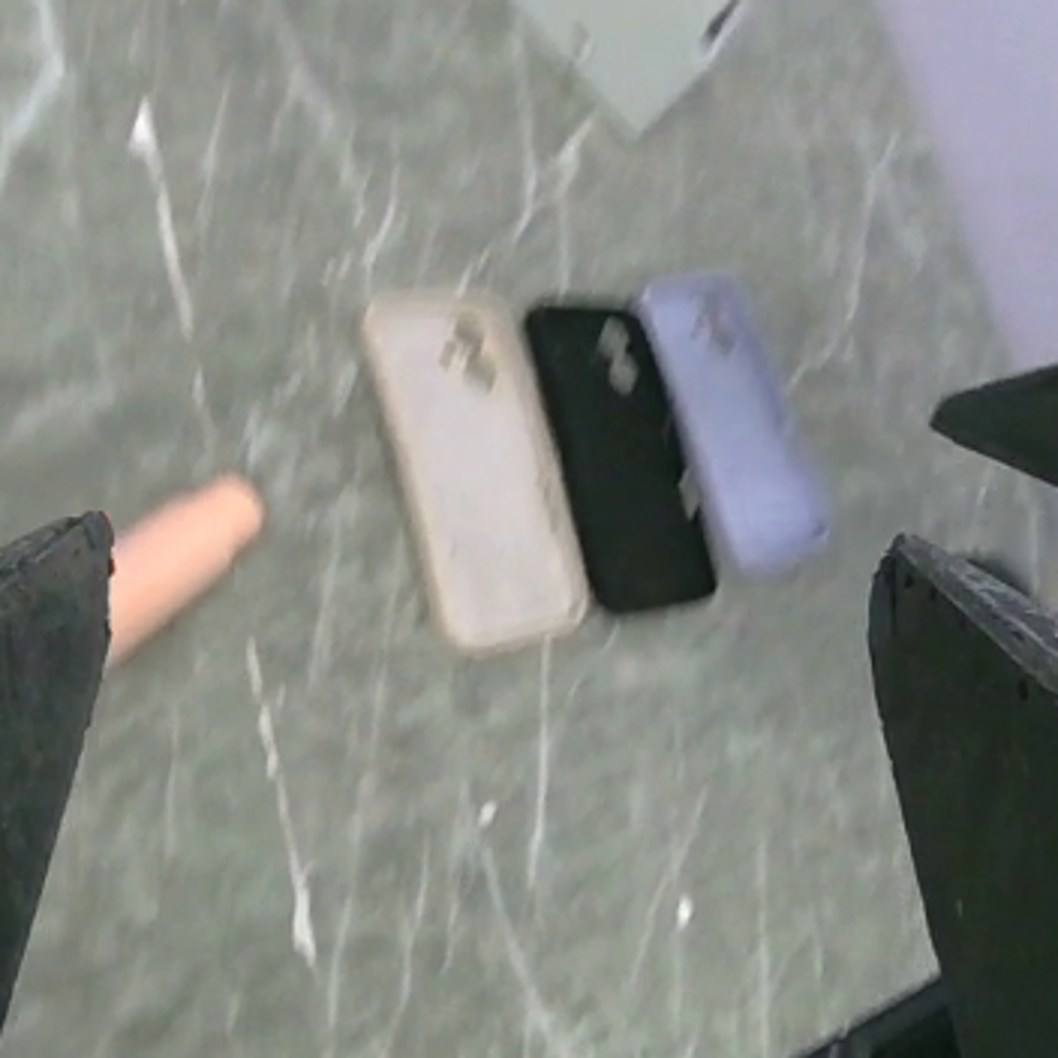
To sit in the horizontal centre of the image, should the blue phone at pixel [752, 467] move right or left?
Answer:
left
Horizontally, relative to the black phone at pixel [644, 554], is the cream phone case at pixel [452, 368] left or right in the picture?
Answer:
left
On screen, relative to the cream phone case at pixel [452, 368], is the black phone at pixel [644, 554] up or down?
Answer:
down
